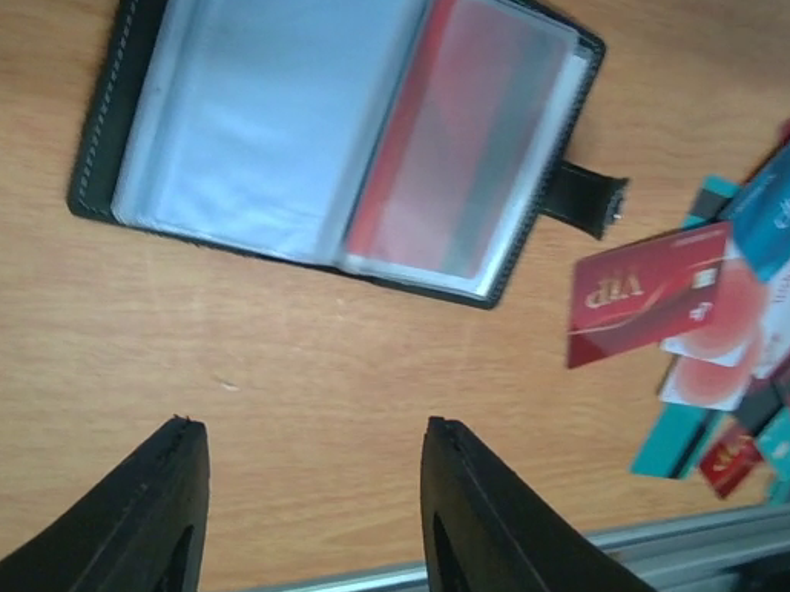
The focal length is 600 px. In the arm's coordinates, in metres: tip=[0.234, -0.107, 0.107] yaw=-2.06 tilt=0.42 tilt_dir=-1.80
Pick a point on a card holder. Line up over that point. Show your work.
Card holder: at (327, 97)
Spot straight below the gripper: (187, 245)
Offset right in the picture ≈ 0.041 m
Offset up in the picture ≈ 0.044 m
Picture right, in the arm's axes = (cos(yaw), sin(yaw)) = (cos(-2.06), sin(-2.06)) = (-0.470, -0.883)
Picture up, in the arm's axes = (-sin(yaw), cos(yaw)) = (0.883, -0.470)
Move = offset right × picture right + offset up × picture up = 0.041 × (-0.470, -0.883) + 0.044 × (0.883, -0.470) = (0.020, -0.057) m
Target = tip + move = (0.234, -0.107) + (0.020, -0.057) = (0.254, -0.164) m
Distance to move = √(0.020² + (-0.057)²) = 0.060 m
Already lined up (within 0.02 m)? 0.060 ≥ 0.02, so no
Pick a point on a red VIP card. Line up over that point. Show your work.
Red VIP card: at (641, 293)
Spot straight below the gripper: (187, 245)
Offset right in the picture ≈ 0.198 m
Offset up in the picture ≈ -0.048 m
Picture right, in the arm's axes = (cos(yaw), sin(yaw)) = (cos(-2.06), sin(-2.06)) = (-0.470, -0.883)
Picture up, in the arm's axes = (-sin(yaw), cos(yaw)) = (0.883, -0.470)
Move = offset right × picture right + offset up × picture up = 0.198 × (-0.470, -0.883) + (-0.048) × (0.883, -0.470) = (-0.135, -0.152) m
Target = tip + move = (0.234, -0.107) + (-0.135, -0.152) = (0.099, -0.259) m
Distance to move = √((-0.135)² + (-0.152)²) = 0.203 m
Already lined up (within 0.02 m)? 0.203 ≥ 0.02, so no
